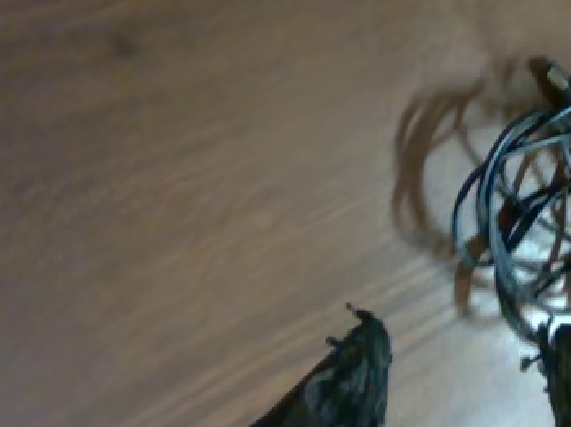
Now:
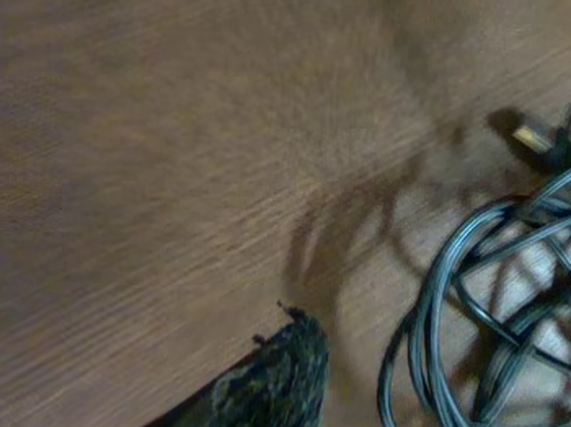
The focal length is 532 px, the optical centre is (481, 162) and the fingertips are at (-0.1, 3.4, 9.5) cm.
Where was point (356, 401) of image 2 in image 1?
[428, 231]
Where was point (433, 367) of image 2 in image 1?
[490, 208]
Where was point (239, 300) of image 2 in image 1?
[367, 150]
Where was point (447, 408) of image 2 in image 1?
[496, 237]
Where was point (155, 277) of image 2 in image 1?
[320, 125]
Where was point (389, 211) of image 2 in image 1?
[461, 112]
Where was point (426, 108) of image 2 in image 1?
[491, 47]
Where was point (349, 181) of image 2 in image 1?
[439, 87]
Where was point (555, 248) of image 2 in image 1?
[561, 154]
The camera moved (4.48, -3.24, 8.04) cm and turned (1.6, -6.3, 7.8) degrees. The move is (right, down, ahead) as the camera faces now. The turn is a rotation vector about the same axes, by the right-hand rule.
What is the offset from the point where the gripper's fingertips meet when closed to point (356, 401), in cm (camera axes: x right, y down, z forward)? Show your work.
In image 1: (428, 231)
Lens distortion: small
Corrected for the turn = (428, 231) rotated by (-1.6, 6.3, -7.8) degrees = (497, 248)
Disparity in y = 248 - 401 = -153 px
Pixels from centre = 248 - 162 = 86 px
Depth = (focal length * move down - pixels from centre * move ahead) / disparity = (532 * (-3.24) - 86 * 8.04) / (-153) = (-1723.68 - 691.44) / (-153) = -2415.12 / (-153) = 15.8 cm
Right of the camera = (x - centre x) * depth / focal length = (356 - 481) * 15.8 / 532 = -3.7 cm
Down from the camera = (y - centre y) * depth / focal length = (401 - 162) * 15.8 / 532 = 7.1 cm
From the fingertips = (right, down, depth) - fingertips = (-3.7, 7.1, 15.8) - (-0.1, 3.4, 9.5) = (-3.6, 3.7, 6.3) cm
Would closing now pinch that exact spot? no
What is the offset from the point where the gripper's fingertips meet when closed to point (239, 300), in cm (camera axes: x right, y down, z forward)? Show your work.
In image 1: (367, 150)
Lens distortion: small
Corrected for the turn = (367, 150) rotated by (-1.6, 6.3, -7.8) degrees = (427, 176)
Disparity in x = 427 - 239 = 188 px
Pixels from centre = 427 - 481 = -54 px
Depth = (focal length * move right - pixels from centre * move ahead) / disparity = (532 * 4.48 - (-54) * 8.04) / 188 = (2383.36 - (-434.16)) / 188 = 2817.52 / 188 = 15.0 cm
Right of the camera = (x - centre x) * depth / focal length = (239 - 481) * 15.0 / 532 = -6.8 cm
Down from the camera = (y - centre y) * depth / focal length = (300 - 162) * 15.0 / 532 = 3.9 cm
From the fingertips = (right, down, depth) - fingertips = (-6.8, 3.9, 15.0) - (-0.1, 3.4, 9.5) = (-6.7, 0.5, 5.5) cm
Would closing now pinch that exact spot? no
